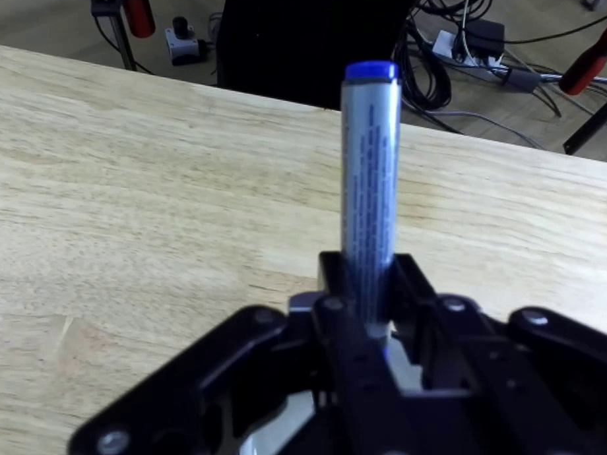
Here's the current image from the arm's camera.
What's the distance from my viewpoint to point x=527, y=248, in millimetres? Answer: 338 millimetres
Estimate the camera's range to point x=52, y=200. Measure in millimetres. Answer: 304 millimetres
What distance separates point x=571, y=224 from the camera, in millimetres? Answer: 352 millimetres
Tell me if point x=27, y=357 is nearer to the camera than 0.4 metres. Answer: yes
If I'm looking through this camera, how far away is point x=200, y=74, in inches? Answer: 49.3 inches
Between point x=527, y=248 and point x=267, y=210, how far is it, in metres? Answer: 0.179 metres
